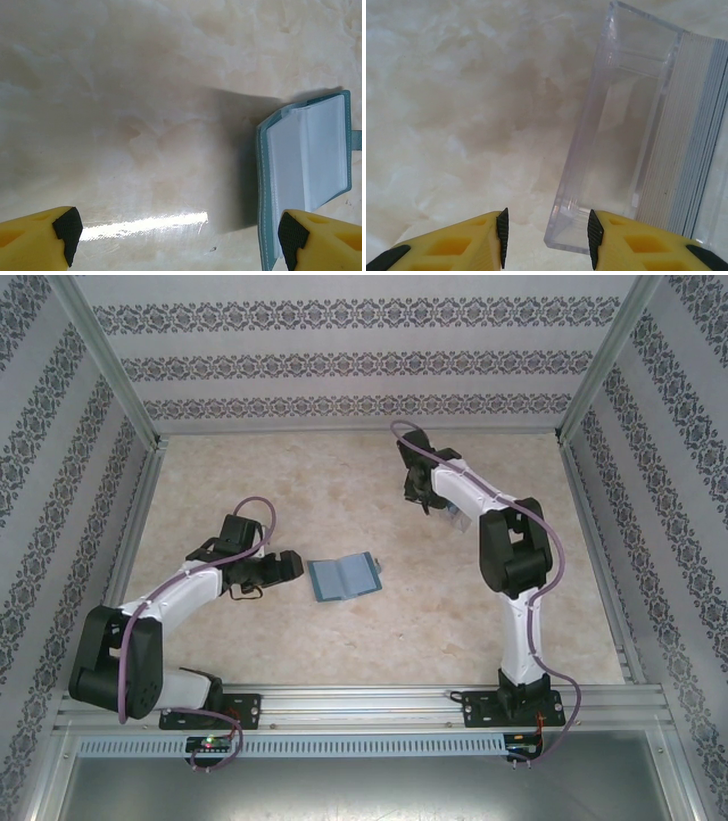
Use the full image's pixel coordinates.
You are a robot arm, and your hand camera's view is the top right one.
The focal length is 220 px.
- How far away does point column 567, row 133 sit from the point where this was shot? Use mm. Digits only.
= 151
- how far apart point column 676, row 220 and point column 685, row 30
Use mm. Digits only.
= 132
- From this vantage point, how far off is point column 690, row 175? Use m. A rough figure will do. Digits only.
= 0.15
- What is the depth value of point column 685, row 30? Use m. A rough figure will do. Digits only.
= 0.15
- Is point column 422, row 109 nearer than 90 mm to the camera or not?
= No
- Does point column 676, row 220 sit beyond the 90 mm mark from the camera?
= Yes
